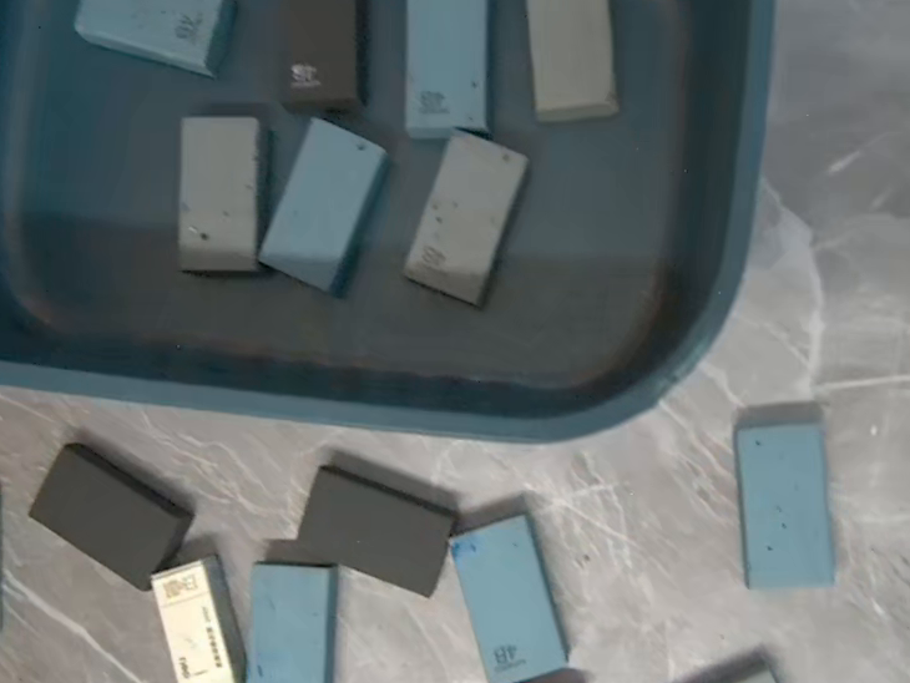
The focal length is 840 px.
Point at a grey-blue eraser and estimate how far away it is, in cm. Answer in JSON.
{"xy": [499, 567], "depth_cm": 25.1}
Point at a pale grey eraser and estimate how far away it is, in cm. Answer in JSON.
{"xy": [474, 193], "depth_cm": 25.2}
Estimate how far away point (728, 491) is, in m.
0.257
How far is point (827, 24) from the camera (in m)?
0.258
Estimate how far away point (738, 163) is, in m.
0.193
